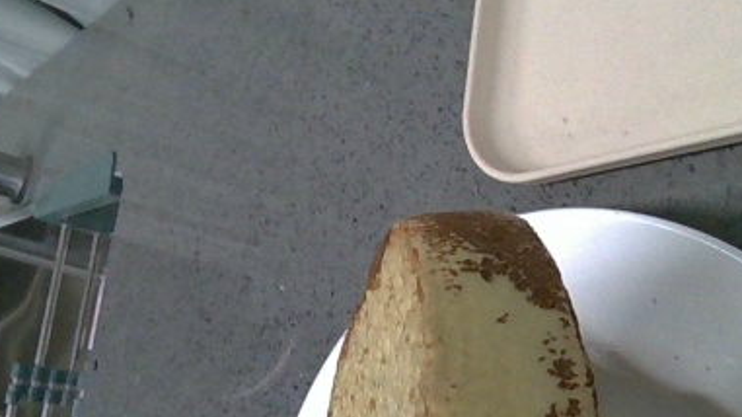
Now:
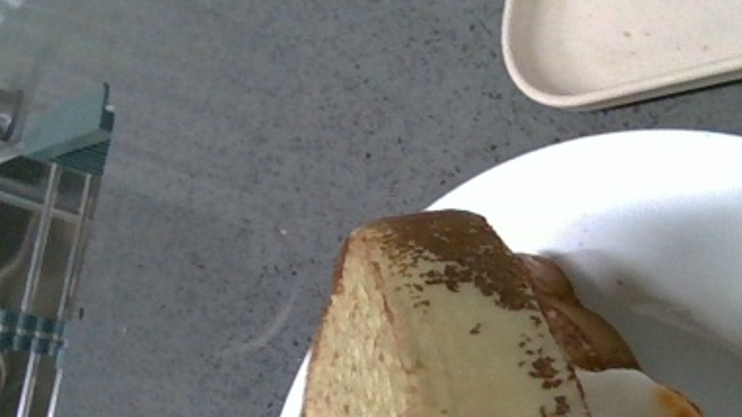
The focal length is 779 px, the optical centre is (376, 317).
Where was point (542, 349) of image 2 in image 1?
moved
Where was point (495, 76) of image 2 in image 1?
[460, 153]
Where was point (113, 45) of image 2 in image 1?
[119, 115]
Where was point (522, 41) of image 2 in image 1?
[480, 122]
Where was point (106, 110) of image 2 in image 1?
[114, 175]
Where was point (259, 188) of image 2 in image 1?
[260, 248]
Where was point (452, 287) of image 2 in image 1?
moved
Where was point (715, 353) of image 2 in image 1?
[637, 385]
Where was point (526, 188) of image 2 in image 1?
hidden
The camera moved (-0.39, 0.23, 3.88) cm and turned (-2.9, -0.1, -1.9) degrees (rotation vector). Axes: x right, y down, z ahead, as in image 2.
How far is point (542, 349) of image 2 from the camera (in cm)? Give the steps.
Same point in image 1: it moved, so can't triangulate
Depth ≈ 7.8 cm
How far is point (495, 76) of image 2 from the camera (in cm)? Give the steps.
Same point in image 1: (460, 153)
Lens distortion: small
Corrected for the turn = (460, 153) rotated by (2.9, 0.1, 1.9) degrees = (469, 114)
Parallax in y = 114 - 76 = 38 px
Pixels from centre = 114 - 317 = -203 px
Depth = (focal length × move down - pixels from centre × move ahead) / parallax = (779 × 0.23 - (-203) × 3.88) / 38 = (179.17 - (-787.64)) / 38 = 966.81 / 38 = 25.4 cm
